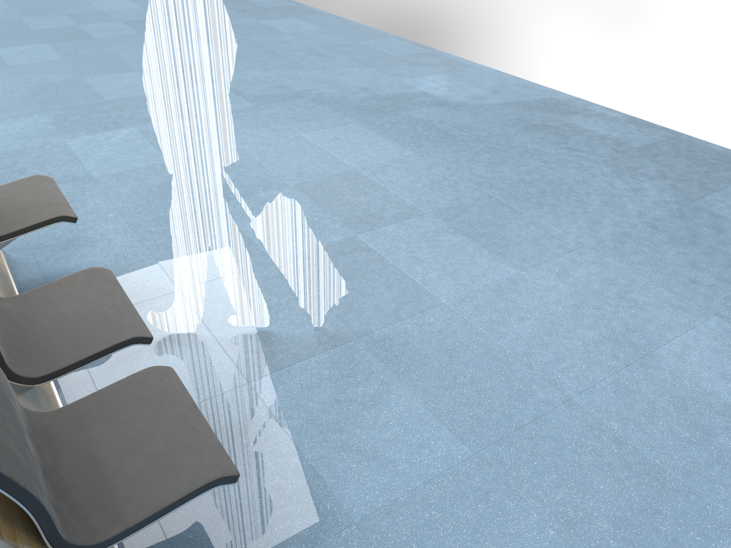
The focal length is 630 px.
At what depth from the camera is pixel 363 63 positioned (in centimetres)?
637

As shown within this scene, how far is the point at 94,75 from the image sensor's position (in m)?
5.76

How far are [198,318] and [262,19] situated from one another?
637 cm

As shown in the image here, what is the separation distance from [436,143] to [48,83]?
350 centimetres

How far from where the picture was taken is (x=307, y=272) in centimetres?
258

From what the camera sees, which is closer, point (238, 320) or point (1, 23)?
point (238, 320)

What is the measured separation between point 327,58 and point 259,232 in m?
4.54

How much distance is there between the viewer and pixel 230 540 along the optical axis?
1865mm

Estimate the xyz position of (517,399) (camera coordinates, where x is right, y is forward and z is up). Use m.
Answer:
(0.58, 2.39, -0.48)

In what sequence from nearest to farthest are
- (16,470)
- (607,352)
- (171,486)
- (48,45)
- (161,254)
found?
(16,470)
(171,486)
(607,352)
(161,254)
(48,45)

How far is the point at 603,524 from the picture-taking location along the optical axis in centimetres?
194

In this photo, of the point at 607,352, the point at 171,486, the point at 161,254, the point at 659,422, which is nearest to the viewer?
the point at 171,486

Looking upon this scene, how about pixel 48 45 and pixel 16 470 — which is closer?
pixel 16 470

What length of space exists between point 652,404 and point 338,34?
6159 mm

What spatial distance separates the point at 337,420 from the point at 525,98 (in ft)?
13.6

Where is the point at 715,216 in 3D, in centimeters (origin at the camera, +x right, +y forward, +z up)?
(206, 372, 34)

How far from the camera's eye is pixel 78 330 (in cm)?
204

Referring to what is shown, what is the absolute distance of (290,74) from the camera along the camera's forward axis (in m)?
5.96

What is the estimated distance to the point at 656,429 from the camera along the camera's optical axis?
228 cm

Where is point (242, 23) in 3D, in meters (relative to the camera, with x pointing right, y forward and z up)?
(-1.51, 7.75, 3.06)

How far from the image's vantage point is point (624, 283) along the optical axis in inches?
121

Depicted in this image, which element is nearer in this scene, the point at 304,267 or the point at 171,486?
the point at 171,486

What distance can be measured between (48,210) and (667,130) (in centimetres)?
441
